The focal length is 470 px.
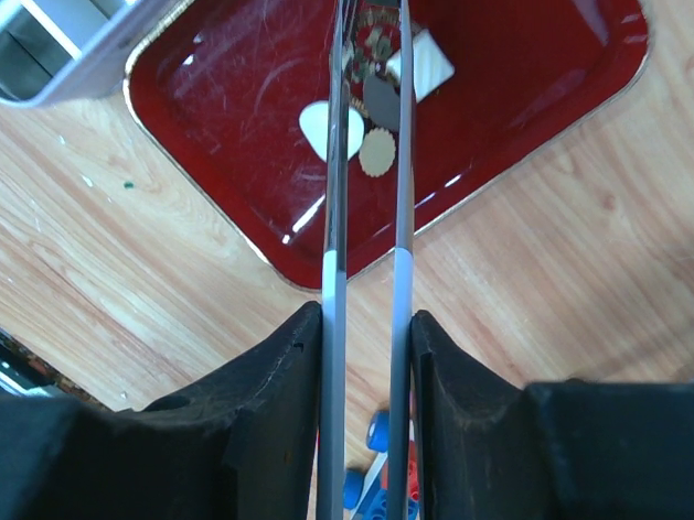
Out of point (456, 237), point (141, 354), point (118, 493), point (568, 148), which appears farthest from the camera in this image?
point (141, 354)

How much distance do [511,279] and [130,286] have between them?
0.827 feet

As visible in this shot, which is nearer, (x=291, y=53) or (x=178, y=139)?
(x=291, y=53)

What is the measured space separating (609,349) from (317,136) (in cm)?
24.2

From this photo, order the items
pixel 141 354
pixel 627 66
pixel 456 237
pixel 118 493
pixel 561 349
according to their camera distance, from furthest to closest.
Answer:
pixel 141 354 → pixel 561 349 → pixel 456 237 → pixel 627 66 → pixel 118 493

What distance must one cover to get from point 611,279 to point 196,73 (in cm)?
27.9

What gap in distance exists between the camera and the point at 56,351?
356 mm

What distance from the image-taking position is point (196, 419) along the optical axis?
0.206 ft

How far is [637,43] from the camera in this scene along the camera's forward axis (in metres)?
0.227

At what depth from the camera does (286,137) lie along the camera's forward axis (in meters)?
0.274

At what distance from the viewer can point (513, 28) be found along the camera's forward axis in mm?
239

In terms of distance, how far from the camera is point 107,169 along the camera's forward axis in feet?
0.972

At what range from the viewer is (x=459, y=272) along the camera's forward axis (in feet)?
0.985

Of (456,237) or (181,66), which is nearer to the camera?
(181,66)

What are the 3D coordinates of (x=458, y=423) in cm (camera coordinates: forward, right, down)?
(6.1, 1.5, 2.1)

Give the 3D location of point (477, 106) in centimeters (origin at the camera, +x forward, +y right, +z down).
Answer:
(25.6, 7.2, -8.5)

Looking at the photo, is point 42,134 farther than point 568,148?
Yes

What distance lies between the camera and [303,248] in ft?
0.986

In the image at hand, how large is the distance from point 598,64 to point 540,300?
0.476 feet

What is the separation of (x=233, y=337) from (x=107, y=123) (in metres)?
0.155

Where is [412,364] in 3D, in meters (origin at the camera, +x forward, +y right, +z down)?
(0.129, 0.018, 0.029)

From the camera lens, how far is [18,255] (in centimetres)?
32.7

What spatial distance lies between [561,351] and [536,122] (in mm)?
159
